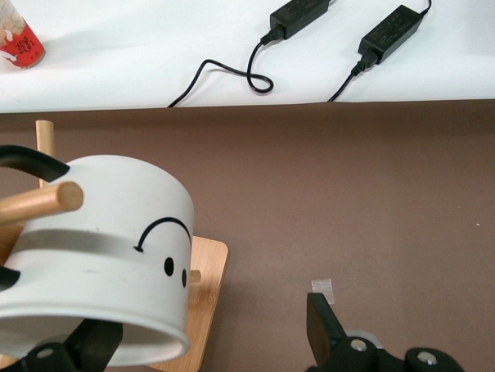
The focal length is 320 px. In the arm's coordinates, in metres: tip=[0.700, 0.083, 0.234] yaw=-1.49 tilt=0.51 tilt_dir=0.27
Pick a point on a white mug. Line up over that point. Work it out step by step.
White mug: at (110, 260)
Where the gripper would land: (249, 311)
Offset right in the picture ~ -0.037 m
Offset up in the picture ~ 0.015 m
Picture right, in the arm's axes = (cos(yaw), sin(yaw)) = (cos(-1.49), sin(-1.49)) = (0.081, -0.997)
Picture up, in the arm's axes = (-sin(yaw), cos(yaw)) = (0.997, 0.081)
Move = offset right * picture right + offset up * picture up = -0.037 * (0.081, -0.997) + 0.015 * (0.997, 0.081) = (0.012, 0.038) m
New position = tip + move = (0.700, 0.083) + (0.012, 0.038) = (0.712, 0.121) m
Distance to move = sqrt(0.012**2 + 0.038**2) = 0.040 m
Lined up already (within 0.02 m)? 0.040 >= 0.02, so no
